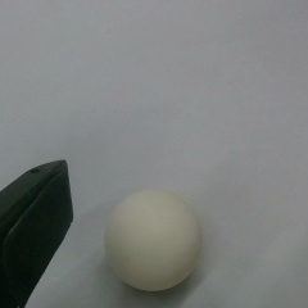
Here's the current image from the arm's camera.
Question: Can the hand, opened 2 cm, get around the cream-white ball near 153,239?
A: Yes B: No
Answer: B

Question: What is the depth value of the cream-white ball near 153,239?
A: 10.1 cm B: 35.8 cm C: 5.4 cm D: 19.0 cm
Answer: A

